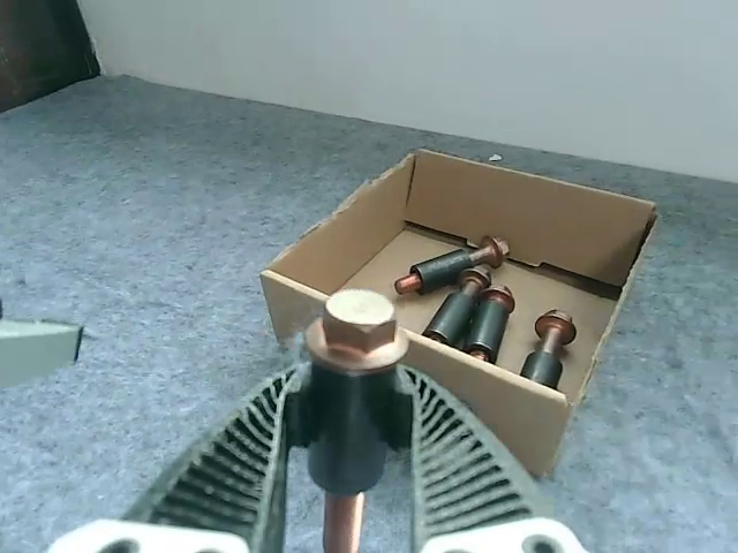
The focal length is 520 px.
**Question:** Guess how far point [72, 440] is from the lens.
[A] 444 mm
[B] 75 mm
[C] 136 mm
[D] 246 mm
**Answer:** D

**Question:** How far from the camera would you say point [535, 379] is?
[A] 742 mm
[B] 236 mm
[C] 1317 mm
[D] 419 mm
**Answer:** B

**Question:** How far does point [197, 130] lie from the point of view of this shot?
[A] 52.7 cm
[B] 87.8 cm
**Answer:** A

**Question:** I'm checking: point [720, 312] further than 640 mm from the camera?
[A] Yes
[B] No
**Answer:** B

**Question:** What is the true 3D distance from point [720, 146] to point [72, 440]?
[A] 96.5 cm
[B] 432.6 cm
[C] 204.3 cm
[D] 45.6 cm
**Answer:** D

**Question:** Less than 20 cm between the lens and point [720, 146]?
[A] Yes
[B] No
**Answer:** B

